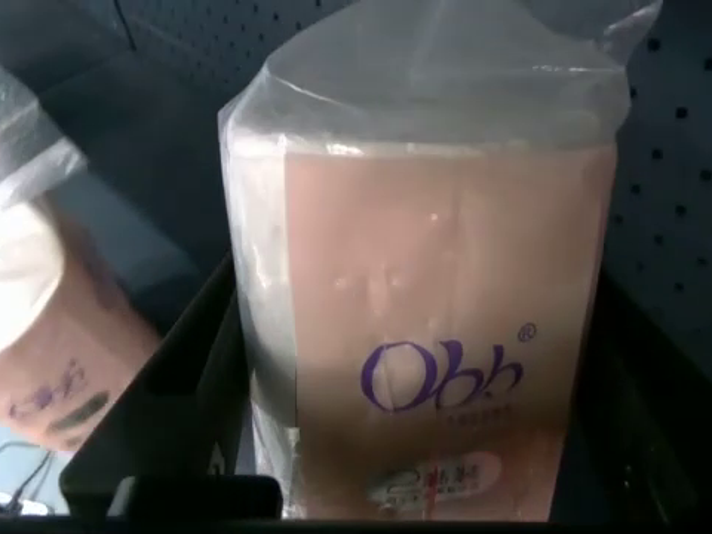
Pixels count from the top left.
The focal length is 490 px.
Query: Tell me the distance from the camera to the point at [54, 95]. Answer in cm.
Result: Around 58 centimeters.
Query: the depth at the point at [462, 353] in cm?
Result: Close to 8 centimeters.
Query: Taking depth into account, what's the distance between the point at [54, 346] and the point at [212, 83] in cm?
Result: The distance is about 43 centimeters.
Query: How far is the point at [462, 353] from the point at [95, 34] in cm?
Result: Around 77 centimeters, point to point.
Query: The point at [212, 83] — depth in cm?
Result: It's about 54 centimeters away.
Query: As seen in the photo, which lies farther from the camera: the point at [435, 292] or the point at [6, 120]?
Result: I'd go with the point at [6, 120].
Query: How much depth separates the point at [54, 346] from the point at [95, 34] in cm?
Result: Looks like 49 centimeters.
